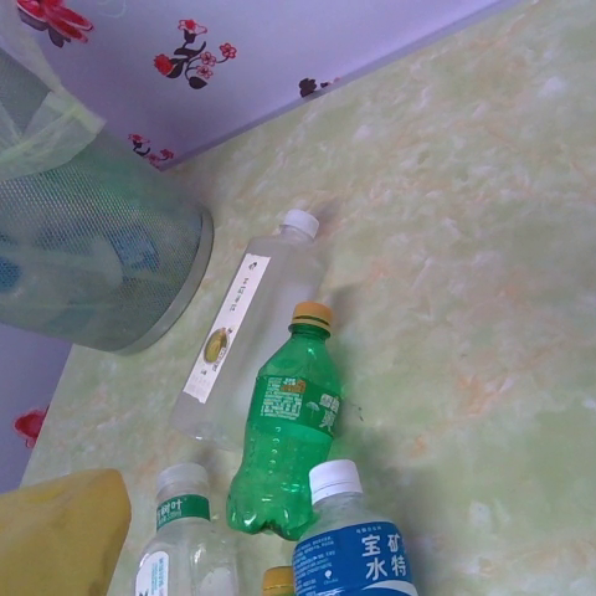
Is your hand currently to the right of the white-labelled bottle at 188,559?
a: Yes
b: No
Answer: a
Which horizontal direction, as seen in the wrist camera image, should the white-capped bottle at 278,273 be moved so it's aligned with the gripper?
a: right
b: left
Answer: a
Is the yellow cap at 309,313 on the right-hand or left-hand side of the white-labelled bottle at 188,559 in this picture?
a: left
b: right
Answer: b
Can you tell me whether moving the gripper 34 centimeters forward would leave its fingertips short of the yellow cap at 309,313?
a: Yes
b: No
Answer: b
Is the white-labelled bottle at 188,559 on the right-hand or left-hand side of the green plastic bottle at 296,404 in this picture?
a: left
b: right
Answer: a
